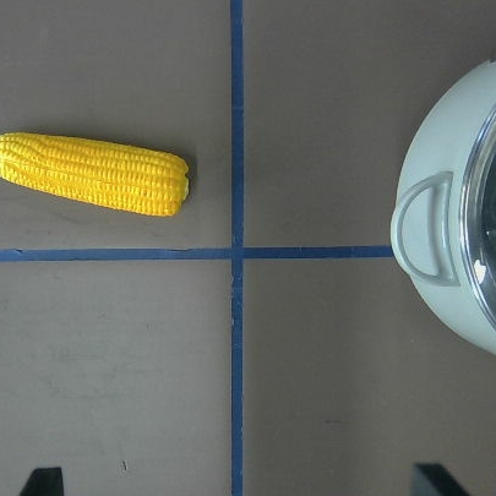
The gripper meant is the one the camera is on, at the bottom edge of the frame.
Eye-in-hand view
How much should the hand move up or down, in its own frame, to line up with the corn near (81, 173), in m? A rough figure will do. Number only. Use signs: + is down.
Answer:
-0.11
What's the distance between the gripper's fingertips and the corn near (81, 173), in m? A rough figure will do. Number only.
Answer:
0.32
